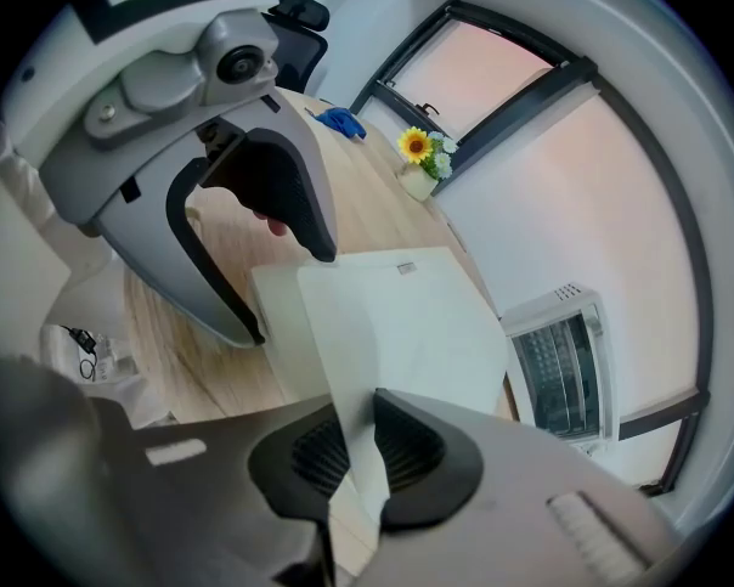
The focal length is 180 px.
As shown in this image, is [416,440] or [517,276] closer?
[416,440]

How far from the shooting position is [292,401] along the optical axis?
135 millimetres

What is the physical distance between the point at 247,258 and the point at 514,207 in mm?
1019

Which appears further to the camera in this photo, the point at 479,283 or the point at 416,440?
the point at 479,283

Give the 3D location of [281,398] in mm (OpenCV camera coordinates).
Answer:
(-72, 86, 131)

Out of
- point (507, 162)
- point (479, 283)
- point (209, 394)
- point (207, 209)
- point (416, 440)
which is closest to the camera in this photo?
point (416, 440)

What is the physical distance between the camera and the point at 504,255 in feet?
2.489

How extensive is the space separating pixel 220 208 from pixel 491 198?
102.0 centimetres

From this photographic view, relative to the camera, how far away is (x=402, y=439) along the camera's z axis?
7.1 centimetres

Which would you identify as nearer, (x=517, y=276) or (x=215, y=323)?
(x=215, y=323)

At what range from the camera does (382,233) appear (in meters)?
0.309

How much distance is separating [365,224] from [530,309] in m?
0.468

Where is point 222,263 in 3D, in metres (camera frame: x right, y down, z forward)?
(-0.134, -0.029, 0.144)

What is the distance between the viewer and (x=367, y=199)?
33.3cm

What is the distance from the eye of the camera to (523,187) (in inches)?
24.23

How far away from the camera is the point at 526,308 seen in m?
0.414

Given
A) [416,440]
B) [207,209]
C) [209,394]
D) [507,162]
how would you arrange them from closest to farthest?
1. [416,440]
2. [209,394]
3. [207,209]
4. [507,162]

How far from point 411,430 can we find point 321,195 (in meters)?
0.137

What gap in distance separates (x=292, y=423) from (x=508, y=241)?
3.346ft

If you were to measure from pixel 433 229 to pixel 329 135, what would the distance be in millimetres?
368

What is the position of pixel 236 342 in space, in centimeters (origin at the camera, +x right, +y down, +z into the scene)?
(-6.3, 2.3, 7.6)

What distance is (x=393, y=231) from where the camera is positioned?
0.335 m

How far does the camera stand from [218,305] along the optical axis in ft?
0.217
